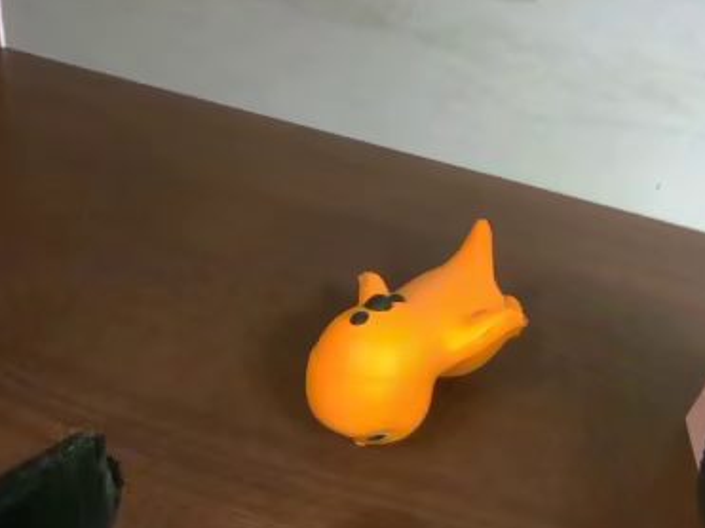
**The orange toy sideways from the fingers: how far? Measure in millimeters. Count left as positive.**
-4

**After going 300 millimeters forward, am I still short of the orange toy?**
no

